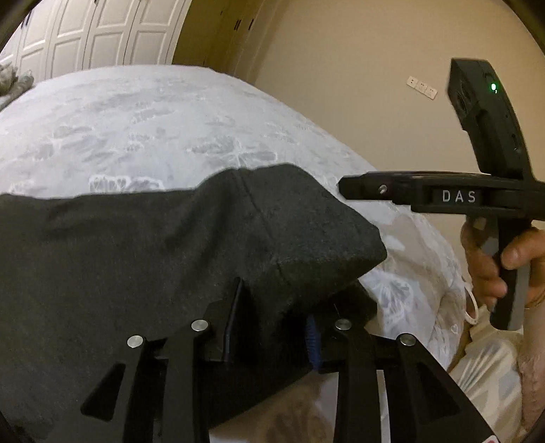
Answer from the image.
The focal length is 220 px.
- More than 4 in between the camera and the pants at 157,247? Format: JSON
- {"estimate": true}
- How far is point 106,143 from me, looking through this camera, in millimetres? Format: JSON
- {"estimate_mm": 234}
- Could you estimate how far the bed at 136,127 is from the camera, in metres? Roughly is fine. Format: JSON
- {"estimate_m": 0.29}
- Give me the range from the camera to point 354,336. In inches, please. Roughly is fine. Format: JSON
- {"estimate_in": 3}
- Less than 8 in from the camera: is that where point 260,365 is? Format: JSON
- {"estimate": true}
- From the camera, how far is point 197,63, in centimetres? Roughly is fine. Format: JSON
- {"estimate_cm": 289}
